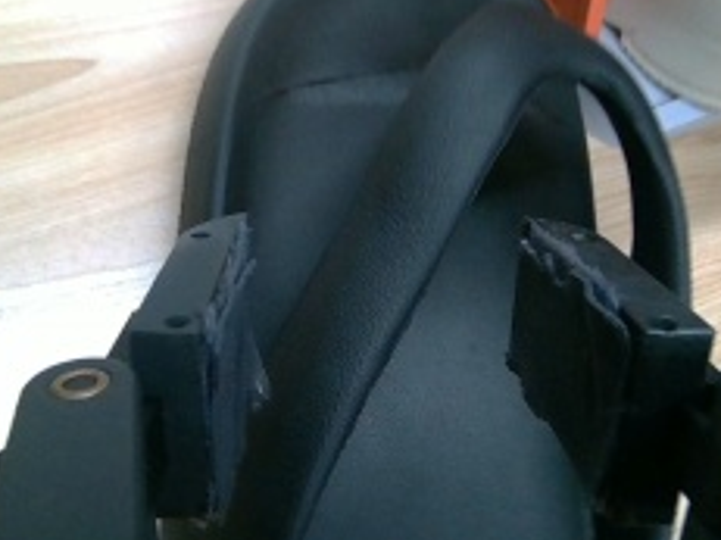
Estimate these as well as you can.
- Estimate the extra distance from the camera to pixel 441,26 compared with pixel 113,117. I need it in inches. A rough figure will do.
- ~1 inch
- Estimate the extra distance from the camera to pixel 688,191 compared with pixel 301,391. I need it in inches. A rough figure will do.
- ~6 inches
- Estimate the extra distance from the camera to pixel 457,538 compared with pixel 672,323. I need it in inches. A rough figure will do.
- ~4 inches
- What's the camera's distance to pixel 694,488? I need it in inches. A rough figure will do.
- ~3 inches
- What is the distance between pixel 457,538 and pixel 441,26, measured point to point? I need it in inches. A rough figure will do.
- ~6 inches
- How far off is pixel 694,488 from pixel 688,191? I need it in inches. A rough figure will do.
- ~7 inches
